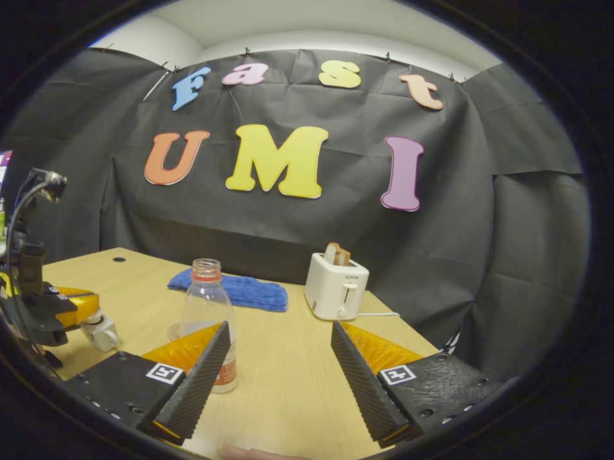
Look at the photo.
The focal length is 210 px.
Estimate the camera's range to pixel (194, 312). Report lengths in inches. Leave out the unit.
6.7

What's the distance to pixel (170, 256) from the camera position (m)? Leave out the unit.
0.754

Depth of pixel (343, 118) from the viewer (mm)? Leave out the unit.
699

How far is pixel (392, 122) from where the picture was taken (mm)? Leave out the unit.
658

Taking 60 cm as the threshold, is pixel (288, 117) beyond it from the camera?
Yes

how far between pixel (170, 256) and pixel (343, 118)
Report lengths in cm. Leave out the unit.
94.6

